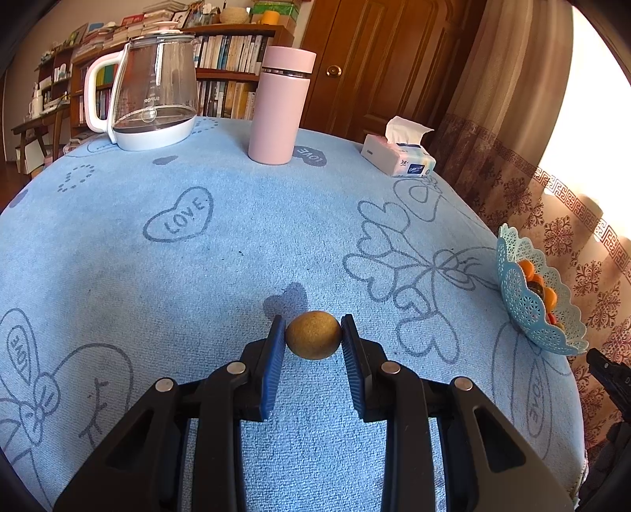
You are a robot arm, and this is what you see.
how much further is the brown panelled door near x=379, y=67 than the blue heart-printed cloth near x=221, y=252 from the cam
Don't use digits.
seven hundred seventeen millimetres

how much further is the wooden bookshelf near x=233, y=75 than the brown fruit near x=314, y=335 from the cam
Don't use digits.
seven hundred four millimetres

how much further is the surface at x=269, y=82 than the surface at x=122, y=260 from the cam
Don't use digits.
eighty-seven millimetres

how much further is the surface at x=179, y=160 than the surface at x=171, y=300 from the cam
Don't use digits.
one hundred seventeen millimetres

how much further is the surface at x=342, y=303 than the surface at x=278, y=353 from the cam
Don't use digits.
seventy-one millimetres

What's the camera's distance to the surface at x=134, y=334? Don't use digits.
one hundred nine millimetres

